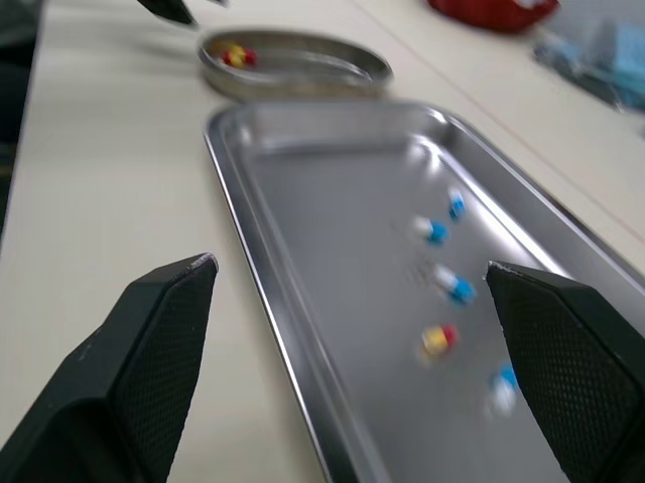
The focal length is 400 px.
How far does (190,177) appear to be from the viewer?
0.241 m

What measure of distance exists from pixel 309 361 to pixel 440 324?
0.262 feet

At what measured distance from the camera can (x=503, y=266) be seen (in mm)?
97

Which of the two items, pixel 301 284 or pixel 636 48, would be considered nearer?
pixel 301 284

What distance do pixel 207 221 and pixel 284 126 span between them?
0.349 ft

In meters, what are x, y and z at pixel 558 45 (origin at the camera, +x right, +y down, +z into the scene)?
(0.345, -0.294, 0.558)

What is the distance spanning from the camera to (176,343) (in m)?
0.074

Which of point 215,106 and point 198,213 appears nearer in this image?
point 198,213

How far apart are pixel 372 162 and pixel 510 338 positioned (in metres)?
0.218

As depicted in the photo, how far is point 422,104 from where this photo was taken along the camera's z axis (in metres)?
0.317

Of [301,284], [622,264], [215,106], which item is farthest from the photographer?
[215,106]

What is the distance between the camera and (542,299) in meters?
0.078

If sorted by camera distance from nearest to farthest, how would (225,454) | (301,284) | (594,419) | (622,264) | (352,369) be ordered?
(594,419) → (225,454) → (352,369) → (301,284) → (622,264)

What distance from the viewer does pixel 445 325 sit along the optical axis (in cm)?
19.8

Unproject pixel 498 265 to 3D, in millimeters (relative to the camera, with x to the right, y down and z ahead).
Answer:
(45, 5, 100)

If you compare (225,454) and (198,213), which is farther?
(198,213)

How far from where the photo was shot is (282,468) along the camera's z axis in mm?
136

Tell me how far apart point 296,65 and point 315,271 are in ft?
0.873

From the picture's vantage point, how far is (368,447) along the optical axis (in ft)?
0.460

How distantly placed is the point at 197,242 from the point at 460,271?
149 mm

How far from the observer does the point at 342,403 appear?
0.148 m

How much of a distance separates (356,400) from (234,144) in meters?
0.175

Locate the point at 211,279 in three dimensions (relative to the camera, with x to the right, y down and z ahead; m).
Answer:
(-0.027, 0.008, 0.095)
